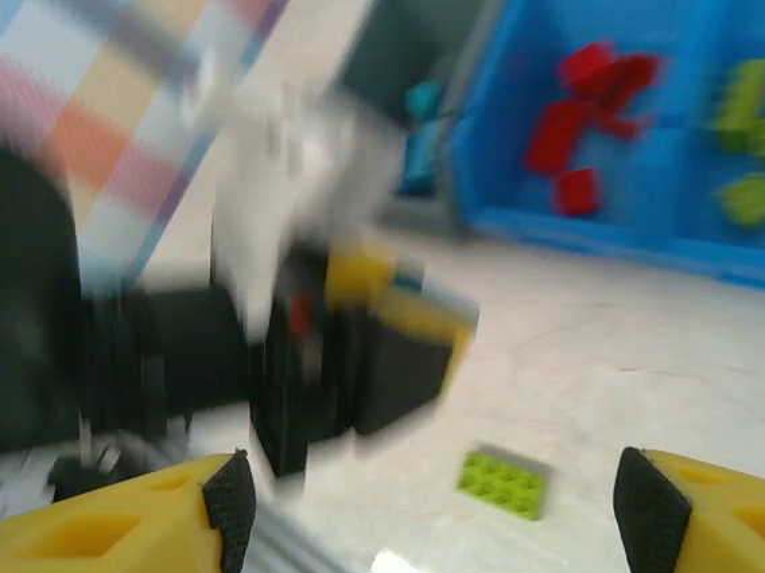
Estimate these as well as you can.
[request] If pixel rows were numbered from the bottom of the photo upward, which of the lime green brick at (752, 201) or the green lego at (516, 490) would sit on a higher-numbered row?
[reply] the lime green brick
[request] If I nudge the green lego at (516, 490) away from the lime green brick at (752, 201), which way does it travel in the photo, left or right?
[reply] left
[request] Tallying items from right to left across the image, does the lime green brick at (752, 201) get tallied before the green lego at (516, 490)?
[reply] yes
